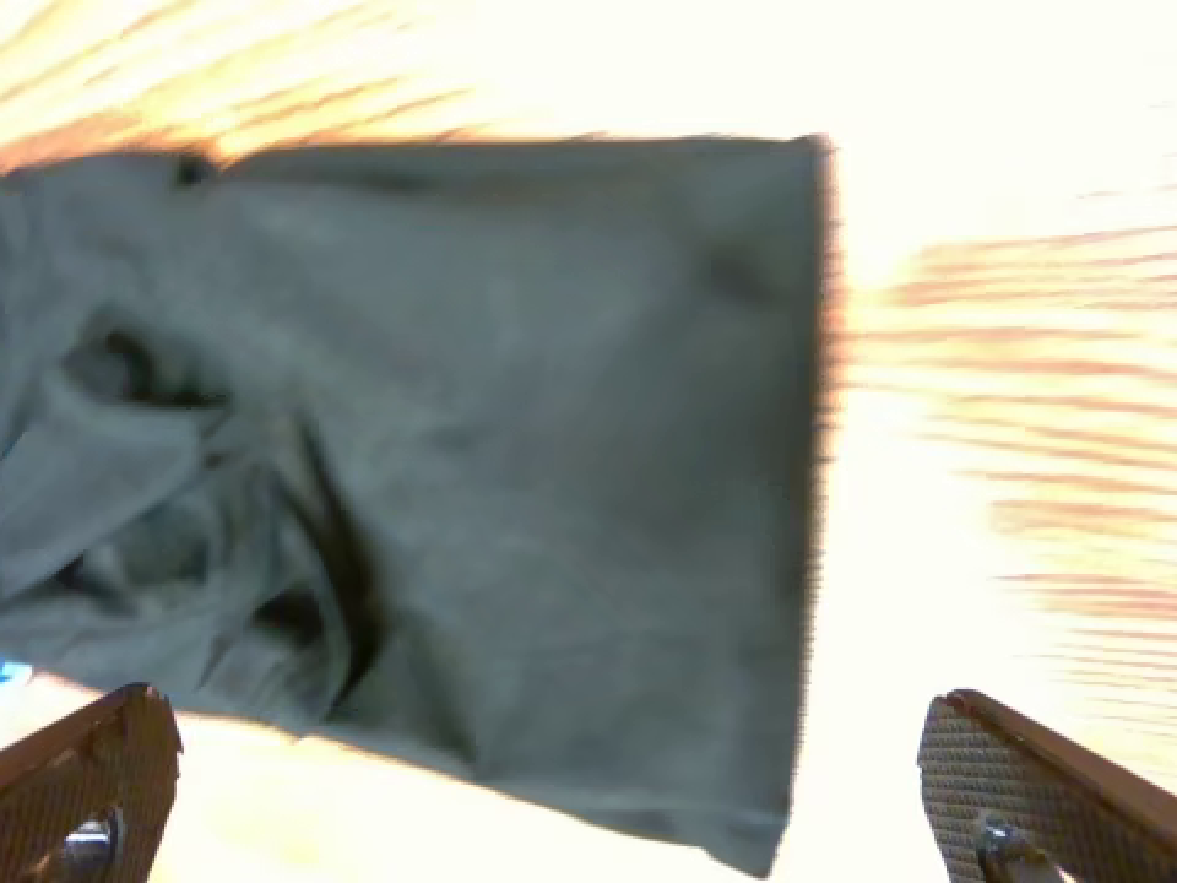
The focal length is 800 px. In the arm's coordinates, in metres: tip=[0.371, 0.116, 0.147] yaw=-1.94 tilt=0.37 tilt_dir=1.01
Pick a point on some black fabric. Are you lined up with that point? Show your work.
Black fabric: at (361, 401)
Where the gripper would land: (741, 385)
Gap right in the image: about -0.124 m
Gap up in the image: about -0.017 m
Image right, in the arm's axes = (cos(yaw), sin(yaw)) = (cos(-1.94), sin(-1.94)) = (-0.361, -0.933)
Image up, in the arm's axes = (-sin(yaw), cos(yaw)) = (0.933, -0.361)
Move = gap right * image right + gap up * image up = -0.124 * (-0.361, -0.933) + (-0.017) * (0.933, -0.361) = (0.029, 0.122) m
New position = tip + move = (0.371, 0.116) + (0.029, 0.122) = (0.400, 0.238) m
Distance to move = sqrt(0.029^2 + 0.122^2) = 0.125 m
Lined up (within 0.02 m)? 0.125 >= 0.02, so no
